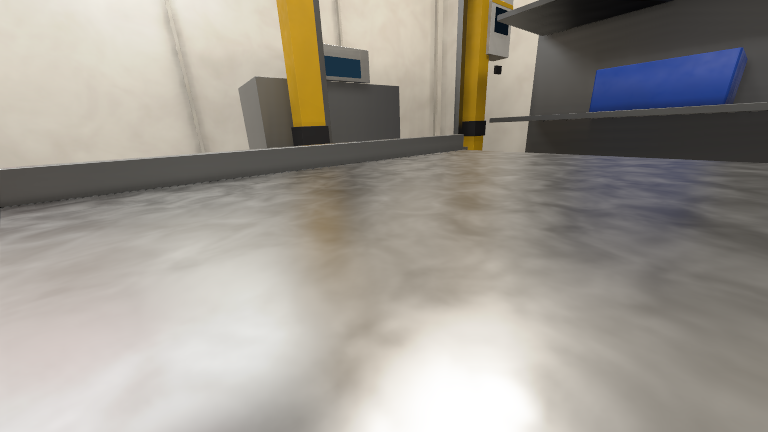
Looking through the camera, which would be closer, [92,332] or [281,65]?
[92,332]

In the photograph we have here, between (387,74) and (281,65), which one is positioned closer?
(281,65)

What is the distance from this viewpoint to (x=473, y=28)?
2.03 metres

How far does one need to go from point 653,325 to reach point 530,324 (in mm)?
58

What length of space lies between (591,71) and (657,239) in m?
2.24

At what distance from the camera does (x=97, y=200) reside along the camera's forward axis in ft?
1.50

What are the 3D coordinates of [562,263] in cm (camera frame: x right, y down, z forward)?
(12.7, 3.4, 19.3)

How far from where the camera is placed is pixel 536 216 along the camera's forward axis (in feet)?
0.95

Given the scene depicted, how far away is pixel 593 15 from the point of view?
1663 millimetres

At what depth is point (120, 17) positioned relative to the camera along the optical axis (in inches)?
77.01

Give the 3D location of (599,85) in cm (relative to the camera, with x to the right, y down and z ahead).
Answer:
(118.3, -71.7, 148.6)

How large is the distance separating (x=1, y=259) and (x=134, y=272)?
0.15m

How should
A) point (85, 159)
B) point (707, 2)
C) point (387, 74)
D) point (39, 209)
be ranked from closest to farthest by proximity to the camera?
point (39, 209) < point (707, 2) < point (85, 159) < point (387, 74)

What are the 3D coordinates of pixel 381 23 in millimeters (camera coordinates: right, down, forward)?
(-29, -2266, 3185)

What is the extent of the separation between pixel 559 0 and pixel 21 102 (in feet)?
11.01

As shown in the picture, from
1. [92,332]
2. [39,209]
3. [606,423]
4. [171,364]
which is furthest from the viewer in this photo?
[39,209]

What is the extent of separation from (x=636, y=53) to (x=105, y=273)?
2.50m

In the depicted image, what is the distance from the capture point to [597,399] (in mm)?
98

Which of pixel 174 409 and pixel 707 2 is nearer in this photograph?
pixel 174 409

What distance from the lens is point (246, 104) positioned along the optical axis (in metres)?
1.62

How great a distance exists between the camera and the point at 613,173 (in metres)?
0.50

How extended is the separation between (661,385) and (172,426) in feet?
0.59

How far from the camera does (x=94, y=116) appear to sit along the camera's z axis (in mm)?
1988
